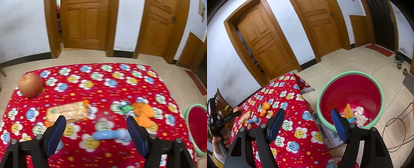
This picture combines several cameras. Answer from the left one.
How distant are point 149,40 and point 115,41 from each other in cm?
76.4

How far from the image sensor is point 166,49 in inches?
66.33

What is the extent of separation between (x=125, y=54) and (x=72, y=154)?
156.6 cm

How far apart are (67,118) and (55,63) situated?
1.383 m

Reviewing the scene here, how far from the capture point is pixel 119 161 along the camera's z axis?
140 millimetres

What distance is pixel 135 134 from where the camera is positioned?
78 millimetres

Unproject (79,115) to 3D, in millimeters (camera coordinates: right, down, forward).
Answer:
(-49, 65, 192)

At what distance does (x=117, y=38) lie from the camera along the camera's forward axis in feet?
4.321

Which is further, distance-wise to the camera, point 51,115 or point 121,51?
point 121,51

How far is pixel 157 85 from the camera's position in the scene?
30.8cm

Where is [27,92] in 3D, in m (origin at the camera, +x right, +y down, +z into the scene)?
(-0.203, 0.019, 0.202)

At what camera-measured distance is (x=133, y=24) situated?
1169 mm

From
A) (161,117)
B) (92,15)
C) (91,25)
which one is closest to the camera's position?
(161,117)

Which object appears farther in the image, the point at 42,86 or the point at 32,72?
the point at 32,72

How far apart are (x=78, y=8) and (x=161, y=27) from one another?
4.861 ft

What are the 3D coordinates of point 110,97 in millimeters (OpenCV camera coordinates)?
(17, 35, 252)

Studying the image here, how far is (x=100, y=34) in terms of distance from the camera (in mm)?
1445

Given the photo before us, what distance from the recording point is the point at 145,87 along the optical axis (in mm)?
294

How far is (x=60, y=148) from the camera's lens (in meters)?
0.146

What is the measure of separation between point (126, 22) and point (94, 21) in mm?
497

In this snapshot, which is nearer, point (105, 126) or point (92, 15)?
point (105, 126)

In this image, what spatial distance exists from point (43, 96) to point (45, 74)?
103mm

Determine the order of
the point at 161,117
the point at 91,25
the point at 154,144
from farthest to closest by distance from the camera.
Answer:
the point at 91,25 > the point at 161,117 > the point at 154,144
